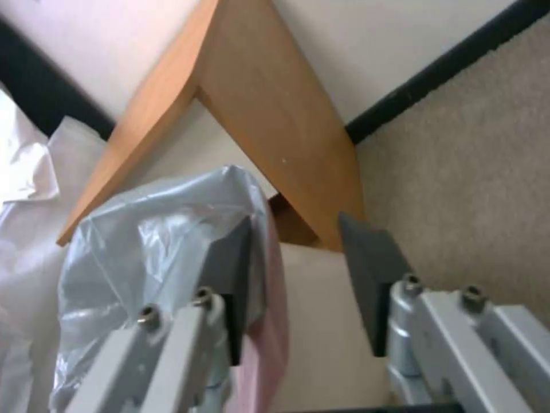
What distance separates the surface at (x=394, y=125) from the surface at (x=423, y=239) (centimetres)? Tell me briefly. Roughly 25.5 cm.
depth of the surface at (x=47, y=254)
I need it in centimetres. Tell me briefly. Roughly 52.7 cm from the viewpoint.
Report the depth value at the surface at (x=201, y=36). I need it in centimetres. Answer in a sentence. It's 34.9 cm away.
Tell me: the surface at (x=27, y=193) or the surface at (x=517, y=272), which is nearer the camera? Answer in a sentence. That's the surface at (x=517, y=272).
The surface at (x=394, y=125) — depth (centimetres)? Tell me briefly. Maybe 69.6 cm.
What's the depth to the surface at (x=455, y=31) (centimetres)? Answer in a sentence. The surface at (x=455, y=31) sits about 58.4 cm away.
